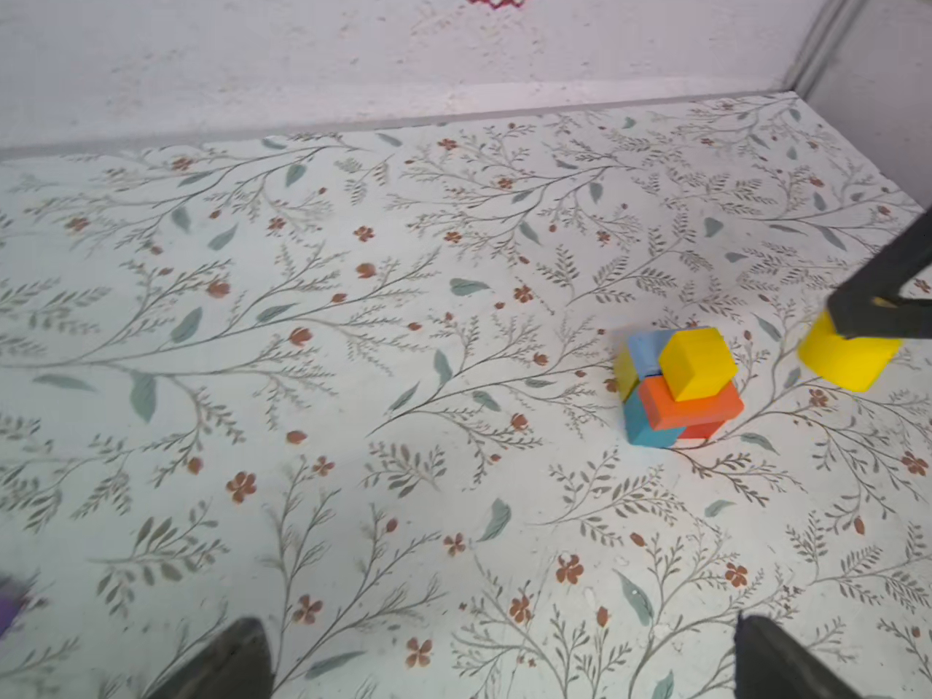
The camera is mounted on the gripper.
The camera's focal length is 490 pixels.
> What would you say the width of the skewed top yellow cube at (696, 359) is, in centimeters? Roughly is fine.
4 cm wide.
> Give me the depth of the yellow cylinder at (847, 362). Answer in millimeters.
196 mm, roughly.
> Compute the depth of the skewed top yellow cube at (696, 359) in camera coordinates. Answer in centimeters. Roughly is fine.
Depth: 29 cm.
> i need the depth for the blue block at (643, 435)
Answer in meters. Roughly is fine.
Approximately 0.33 m.
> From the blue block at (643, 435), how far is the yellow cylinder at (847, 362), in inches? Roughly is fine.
My estimate is 6 in.
